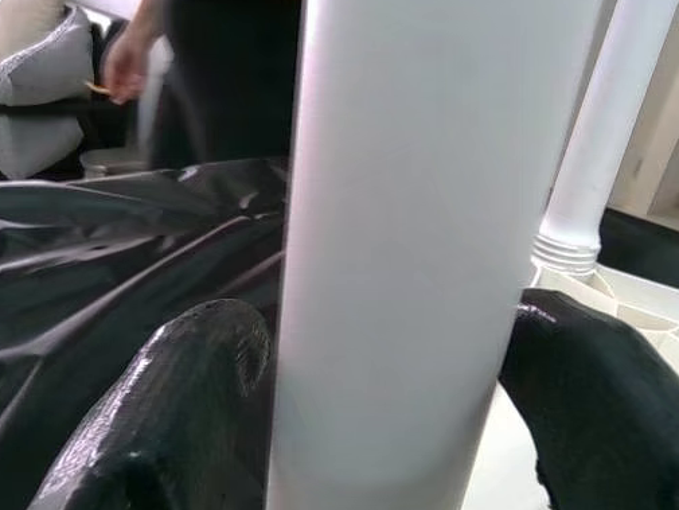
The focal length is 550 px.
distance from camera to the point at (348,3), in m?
0.065 m
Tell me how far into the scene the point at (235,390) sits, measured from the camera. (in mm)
84 mm
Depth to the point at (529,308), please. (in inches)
3.4 in
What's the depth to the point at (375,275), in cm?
7.1 cm
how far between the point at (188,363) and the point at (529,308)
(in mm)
53 mm
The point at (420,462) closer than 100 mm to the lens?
yes
